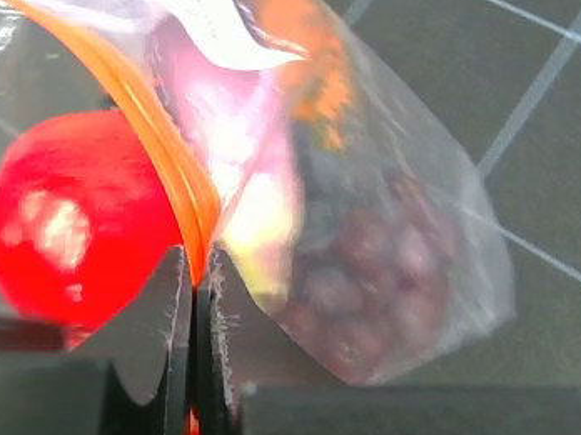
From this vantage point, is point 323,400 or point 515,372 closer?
point 323,400

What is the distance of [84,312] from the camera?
0.18 meters

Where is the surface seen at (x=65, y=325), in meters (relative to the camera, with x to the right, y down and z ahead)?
(-0.063, 0.031, 0.180)

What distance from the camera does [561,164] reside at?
348 mm

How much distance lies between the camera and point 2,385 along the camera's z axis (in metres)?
0.03

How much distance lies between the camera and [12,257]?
17.9cm

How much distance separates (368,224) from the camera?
0.34 metres

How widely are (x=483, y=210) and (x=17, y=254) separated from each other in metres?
0.25

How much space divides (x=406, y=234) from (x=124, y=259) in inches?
7.94

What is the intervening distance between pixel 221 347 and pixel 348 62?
30.3 cm

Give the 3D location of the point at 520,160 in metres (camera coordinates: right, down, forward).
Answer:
(0.117, -0.030, 0.352)

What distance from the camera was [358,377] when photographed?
335mm

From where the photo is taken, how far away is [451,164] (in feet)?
1.17

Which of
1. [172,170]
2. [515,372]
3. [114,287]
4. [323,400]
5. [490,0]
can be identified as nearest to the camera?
[323,400]

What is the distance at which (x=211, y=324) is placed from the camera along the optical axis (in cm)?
9.9

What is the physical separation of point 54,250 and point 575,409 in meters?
0.16

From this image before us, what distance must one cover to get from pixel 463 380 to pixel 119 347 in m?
0.28

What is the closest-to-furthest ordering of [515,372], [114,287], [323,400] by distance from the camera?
[323,400], [114,287], [515,372]

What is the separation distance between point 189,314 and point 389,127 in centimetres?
27.3

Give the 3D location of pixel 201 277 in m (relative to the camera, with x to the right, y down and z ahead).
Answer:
(-0.017, 0.011, 0.122)

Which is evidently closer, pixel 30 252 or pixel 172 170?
pixel 172 170

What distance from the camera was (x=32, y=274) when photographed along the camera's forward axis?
17.8cm

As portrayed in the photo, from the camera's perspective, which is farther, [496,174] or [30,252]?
[496,174]
